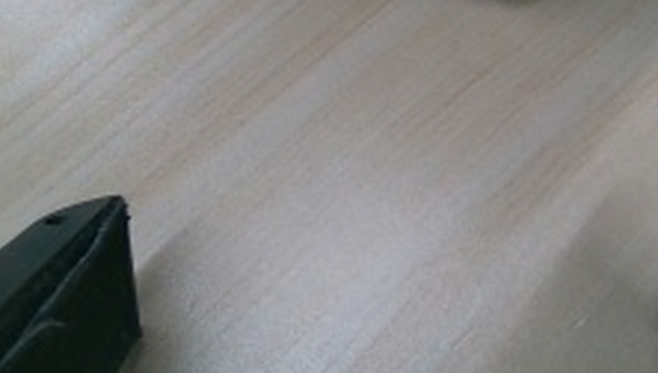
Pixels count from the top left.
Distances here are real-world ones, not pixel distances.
| range pixel (449, 16) to pixel (422, 75) | 1.6cm. |
| pixel (537, 341) distance from lens | 10.2cm. |
| pixel (330, 250) distance from viewpoint | 11.0cm. |
| depth order pixel (615, 368) vs pixel (422, 75) - farther | Pixel (422, 75). |
| pixel (537, 341)–pixel (330, 250) distance | 3.7cm. |
| pixel (449, 16) observed depth | 13.3cm. |
| Euclidean pixel (591, 247)–pixel (615, 368) | 2.0cm. |
| pixel (354, 152) depth (from camera) | 11.8cm. |
